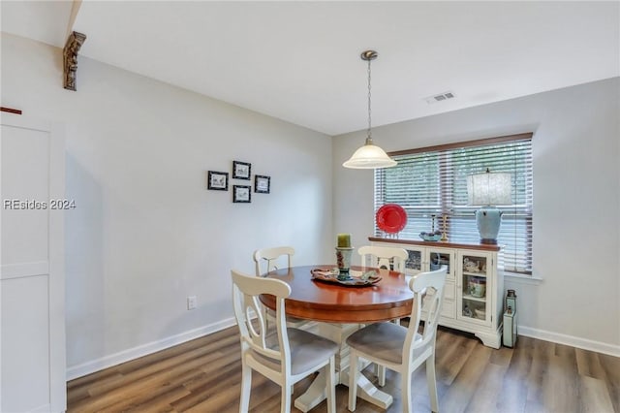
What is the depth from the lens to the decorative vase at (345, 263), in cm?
206.2
